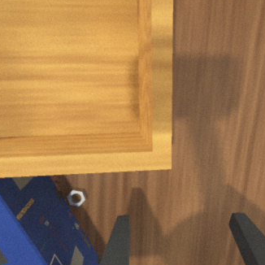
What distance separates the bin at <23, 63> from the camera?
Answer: 0.128 m.
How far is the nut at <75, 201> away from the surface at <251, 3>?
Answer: 0.156 m.
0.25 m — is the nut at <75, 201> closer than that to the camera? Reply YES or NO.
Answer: YES.
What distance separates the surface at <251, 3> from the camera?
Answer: 0.135 m.
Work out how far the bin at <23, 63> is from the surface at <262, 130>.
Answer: 0.148 m.
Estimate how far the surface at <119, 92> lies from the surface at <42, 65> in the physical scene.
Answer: 0.043 m.
